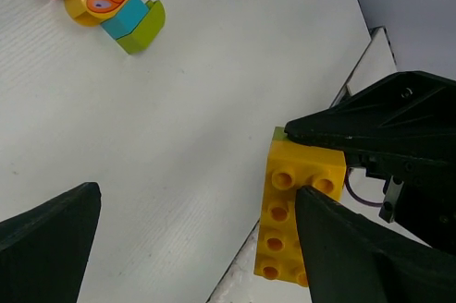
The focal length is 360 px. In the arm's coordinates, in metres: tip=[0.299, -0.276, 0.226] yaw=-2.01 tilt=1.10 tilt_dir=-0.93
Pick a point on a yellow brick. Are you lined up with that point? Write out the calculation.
Yellow brick: at (296, 165)
Going straight down, the gripper lands at: (38, 175)
Gap right in the image ~ 0.026 m
Gap up in the image ~ 0.011 m
Image right, in the arm's axes = (cos(yaw), sin(yaw)) = (cos(-2.01), sin(-2.01)) = (-0.425, -0.905)
Image up, in the arm's axes = (-sin(yaw), cos(yaw)) = (0.905, -0.425)
Move = gap right * image right + gap up * image up = 0.026 * (-0.425, -0.905) + 0.011 * (0.905, -0.425) = (-0.001, -0.028) m
Target = tip + move = (0.299, -0.276) + (-0.001, -0.028) = (0.298, -0.304) m
Length of the move = sqrt((-0.001)**2 + (-0.028)**2) = 0.028 m
Lined up (within 0.02 m)? 0.028 >= 0.02, so no
